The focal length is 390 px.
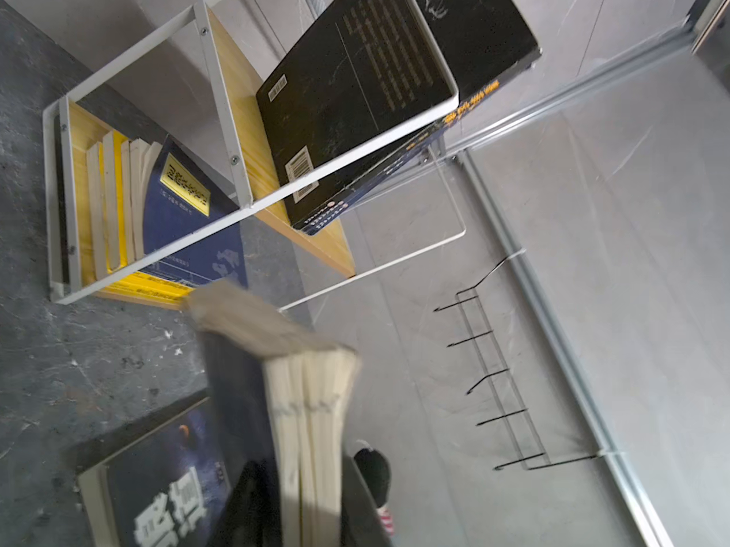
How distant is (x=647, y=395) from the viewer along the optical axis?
814 mm

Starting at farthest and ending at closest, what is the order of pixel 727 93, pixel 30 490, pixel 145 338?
pixel 727 93, pixel 145 338, pixel 30 490

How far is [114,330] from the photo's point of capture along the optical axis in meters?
0.356

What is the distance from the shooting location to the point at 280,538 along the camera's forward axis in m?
0.074

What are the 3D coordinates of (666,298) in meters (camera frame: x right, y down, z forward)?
(0.554, 0.043, 0.842)

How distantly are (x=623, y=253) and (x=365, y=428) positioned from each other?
0.633 m

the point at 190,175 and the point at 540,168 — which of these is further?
the point at 540,168

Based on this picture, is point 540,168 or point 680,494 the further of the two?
point 540,168

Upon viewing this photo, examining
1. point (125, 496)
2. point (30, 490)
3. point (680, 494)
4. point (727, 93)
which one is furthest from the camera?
point (727, 93)

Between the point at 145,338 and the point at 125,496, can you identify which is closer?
the point at 125,496

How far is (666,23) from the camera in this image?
0.888 metres

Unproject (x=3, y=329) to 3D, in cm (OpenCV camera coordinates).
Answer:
(-27.7, 4.1, 25.5)

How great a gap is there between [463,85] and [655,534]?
2.686 ft

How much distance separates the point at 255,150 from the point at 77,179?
18.1cm

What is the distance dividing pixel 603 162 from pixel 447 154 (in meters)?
0.315

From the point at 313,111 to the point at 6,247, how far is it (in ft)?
0.918

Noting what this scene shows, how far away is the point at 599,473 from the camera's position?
800 millimetres

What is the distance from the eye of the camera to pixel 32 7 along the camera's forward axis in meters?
0.375

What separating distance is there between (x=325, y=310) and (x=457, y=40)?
0.793 metres

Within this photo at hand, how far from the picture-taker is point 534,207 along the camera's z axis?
36.80 inches

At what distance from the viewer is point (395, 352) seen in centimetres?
93.9

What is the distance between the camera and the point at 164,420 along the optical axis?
1.253 feet

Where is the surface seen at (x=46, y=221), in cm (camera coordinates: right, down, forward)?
(-30.0, -4.6, 31.8)
